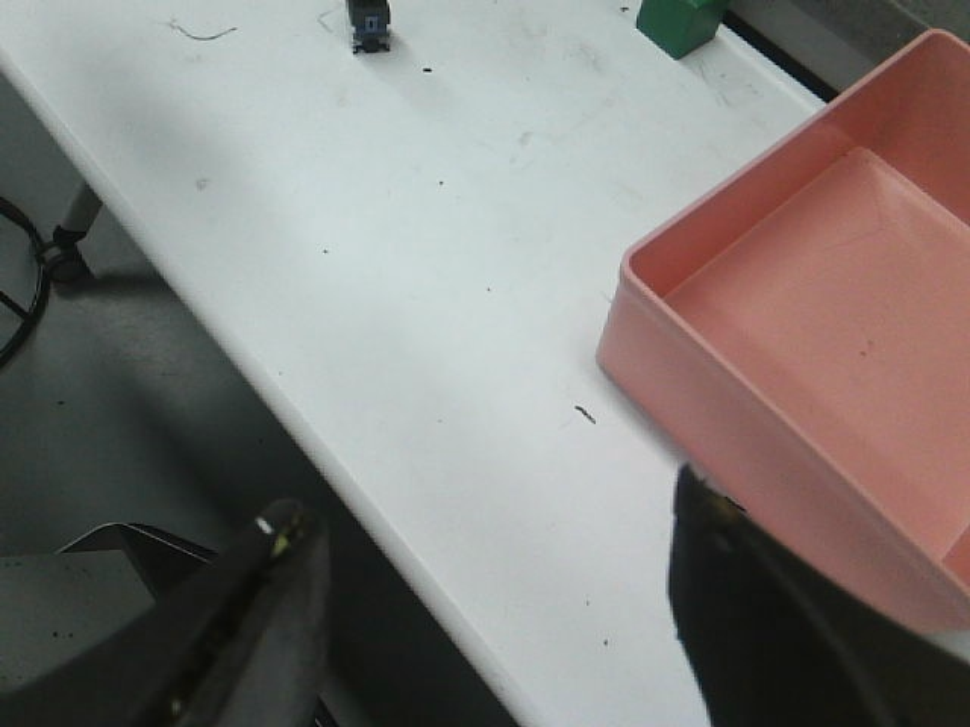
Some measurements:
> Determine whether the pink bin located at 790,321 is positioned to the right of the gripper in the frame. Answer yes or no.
Yes.
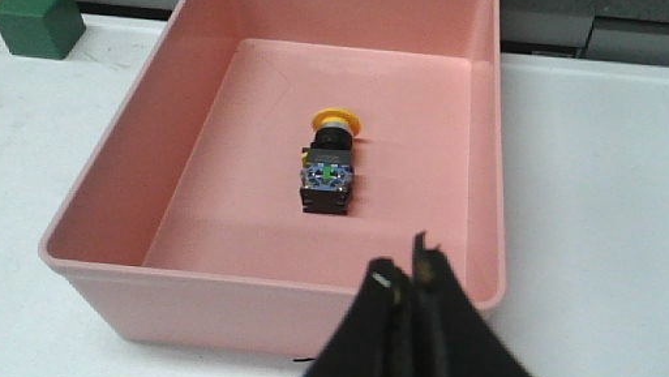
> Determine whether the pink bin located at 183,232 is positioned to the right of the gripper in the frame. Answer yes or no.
No.
